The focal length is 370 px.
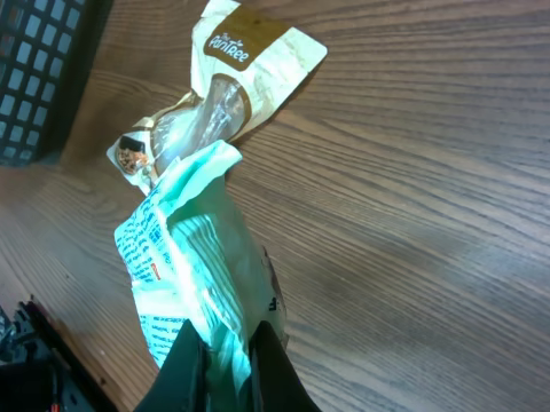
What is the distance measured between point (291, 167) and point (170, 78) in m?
0.217

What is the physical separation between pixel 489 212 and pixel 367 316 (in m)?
0.108

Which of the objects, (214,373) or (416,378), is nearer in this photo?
(214,373)

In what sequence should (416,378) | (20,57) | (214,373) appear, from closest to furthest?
(214,373), (416,378), (20,57)

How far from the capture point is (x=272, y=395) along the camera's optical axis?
0.060 metres

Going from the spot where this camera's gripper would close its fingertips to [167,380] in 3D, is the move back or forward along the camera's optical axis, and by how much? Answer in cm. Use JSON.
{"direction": "back", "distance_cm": 3.2}

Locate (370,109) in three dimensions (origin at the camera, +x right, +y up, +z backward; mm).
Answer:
(75, 77, -304)

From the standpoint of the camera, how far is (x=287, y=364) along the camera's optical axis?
0.233 feet

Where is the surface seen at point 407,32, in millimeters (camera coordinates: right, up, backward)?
(102, 135, -299)

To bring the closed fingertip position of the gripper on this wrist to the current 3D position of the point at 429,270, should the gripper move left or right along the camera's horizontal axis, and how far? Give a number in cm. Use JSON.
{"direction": "right", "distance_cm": 11.4}

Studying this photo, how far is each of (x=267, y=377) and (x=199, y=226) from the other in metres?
0.044

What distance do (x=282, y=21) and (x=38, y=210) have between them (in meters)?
0.474

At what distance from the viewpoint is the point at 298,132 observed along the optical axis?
0.335 metres

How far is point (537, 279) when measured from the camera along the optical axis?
234mm

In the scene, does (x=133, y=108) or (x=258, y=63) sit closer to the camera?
(x=258, y=63)

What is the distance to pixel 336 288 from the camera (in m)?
0.296

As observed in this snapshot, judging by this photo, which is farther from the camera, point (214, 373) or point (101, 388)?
point (101, 388)

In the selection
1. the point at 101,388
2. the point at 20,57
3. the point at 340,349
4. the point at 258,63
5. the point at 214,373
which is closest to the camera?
the point at 214,373

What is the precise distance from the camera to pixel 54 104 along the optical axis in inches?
20.29

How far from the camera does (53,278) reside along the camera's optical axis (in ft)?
1.672

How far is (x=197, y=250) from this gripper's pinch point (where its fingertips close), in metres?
0.026

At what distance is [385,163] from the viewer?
0.291 meters

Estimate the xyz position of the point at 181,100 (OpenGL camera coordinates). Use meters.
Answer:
(-0.103, 0.117, -0.402)

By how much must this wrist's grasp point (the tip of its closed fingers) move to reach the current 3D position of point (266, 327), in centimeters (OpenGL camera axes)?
(0.7, 0.6, 0.8)

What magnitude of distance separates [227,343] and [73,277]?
1.576 ft

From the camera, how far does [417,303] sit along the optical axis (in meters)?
0.265

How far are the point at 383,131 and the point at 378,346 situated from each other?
0.160 metres
